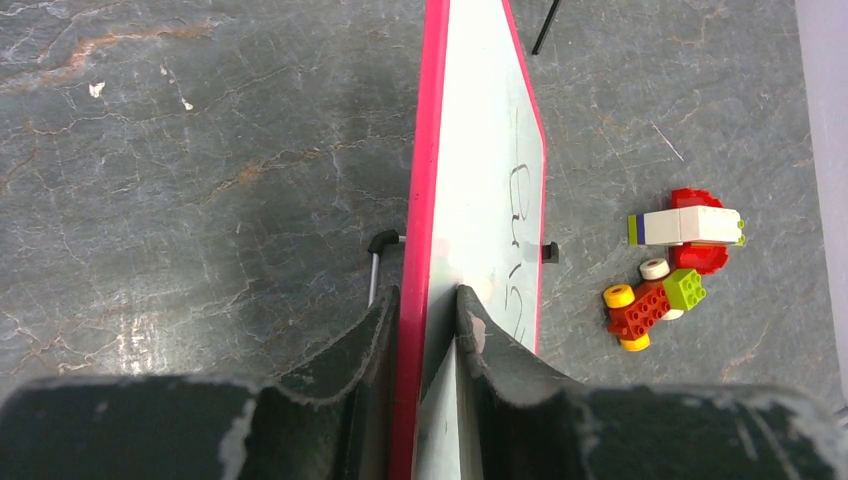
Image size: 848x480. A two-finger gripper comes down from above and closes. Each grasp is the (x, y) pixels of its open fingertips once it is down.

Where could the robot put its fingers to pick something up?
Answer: [[692, 202], [695, 254]]

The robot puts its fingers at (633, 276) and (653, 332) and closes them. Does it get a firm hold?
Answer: Yes

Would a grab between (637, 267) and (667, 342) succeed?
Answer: Yes

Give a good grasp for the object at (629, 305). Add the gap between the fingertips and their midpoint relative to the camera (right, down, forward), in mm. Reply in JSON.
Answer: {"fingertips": [[636, 272], [660, 331]], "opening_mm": 69, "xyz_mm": [222, 62, 439]}

